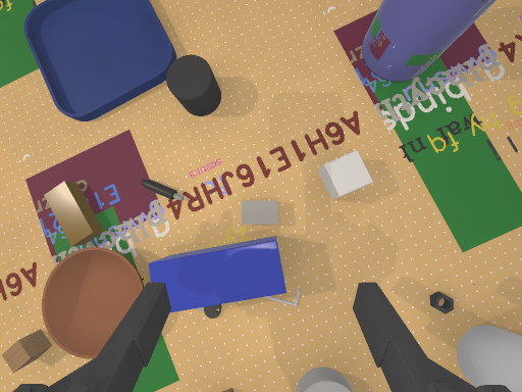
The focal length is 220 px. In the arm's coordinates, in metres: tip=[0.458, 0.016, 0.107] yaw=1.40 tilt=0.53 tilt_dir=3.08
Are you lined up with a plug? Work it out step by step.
Plug: at (161, 189)
Where the gripper would land: (268, 257)
Gap right in the picture ≈ -0.115 m
Gap up in the picture ≈ 0.063 m
Picture right, in the arm's axes = (cos(yaw), sin(yaw)) = (cos(1.40), sin(1.40)) = (0.170, 0.985)
Picture up, in the arm's axes = (-sin(yaw), cos(yaw)) = (-0.985, 0.170)
Move = gap right × picture right + gap up × picture up = -0.115 × (0.170, 0.985) + 0.063 × (-0.985, 0.170) = (-0.082, -0.103) m
Goal = tip + move = (0.458, 0.016) + (-0.082, -0.103) = (0.376, -0.087) m
Length of the move = √((-0.082)² + (-0.103)²) = 0.132 m
Lined up (within 0.02 m)? 0.132 ≥ 0.02, so no
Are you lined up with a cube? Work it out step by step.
Cube: at (345, 175)
Where the gripper would land: (268, 257)
Gap right in the picture ≈ 0.070 m
Gap up in the picture ≈ 0.072 m
Picture right, in the arm's axes = (cos(yaw), sin(yaw)) = (cos(1.40), sin(1.40)) = (0.170, 0.985)
Picture up, in the arm's axes = (-sin(yaw), cos(yaw)) = (-0.985, 0.170)
Move = gap right × picture right + gap up × picture up = 0.070 × (0.170, 0.985) + 0.072 × (-0.985, 0.170) = (-0.059, 0.081) m
Goal = tip + move = (0.458, 0.016) + (-0.059, 0.081) = (0.399, 0.097) m
Length of the move = √((-0.059)² + 0.081²) = 0.100 m
Lined up (within 0.02 m)? 0.100 ≥ 0.02, so no
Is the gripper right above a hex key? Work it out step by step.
Hex key: at (285, 301)
Where the gripper would land: (268, 257)
Gap right in the picture ≈ 0.015 m
Gap up in the picture ≈ -0.052 m
Picture right, in the arm's axes = (cos(yaw), sin(yaw)) = (cos(1.40), sin(1.40)) = (0.170, 0.985)
Picture up, in the arm's axes = (-sin(yaw), cos(yaw)) = (-0.985, 0.170)
Move = gap right × picture right + gap up × picture up = 0.015 × (0.170, 0.985) + (-0.052) × (-0.985, 0.170) = (0.054, 0.006) m
Goal = tip + move = (0.458, 0.016) + (0.054, 0.006) = (0.512, 0.022) m
Length of the move = √(0.054² + 0.006²) = 0.054 m
Lined up (within 0.02 m)? 0.054 ≥ 0.02, so no
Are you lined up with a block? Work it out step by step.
Block: at (259, 212)
Where the gripper would land: (268, 257)
Gap right in the picture ≈ -0.011 m
Gap up in the picture ≈ 0.038 m
Picture right, in the arm's axes = (cos(yaw), sin(yaw)) = (cos(1.40), sin(1.40)) = (0.170, 0.985)
Picture up, in the arm's axes = (-sin(yaw), cos(yaw)) = (-0.985, 0.170)
Move = gap right × picture right + gap up × picture up = -0.011 × (0.170, 0.985) + 0.038 × (-0.985, 0.170) = (-0.039, -0.004) m
Goal = tip + move = (0.458, 0.016) + (-0.039, -0.004) = (0.419, 0.012) m
Length of the move = √((-0.039)² + (-0.004)²) = 0.039 m
Lined up (within 0.02 m)? 0.039 ≥ 0.02, so no
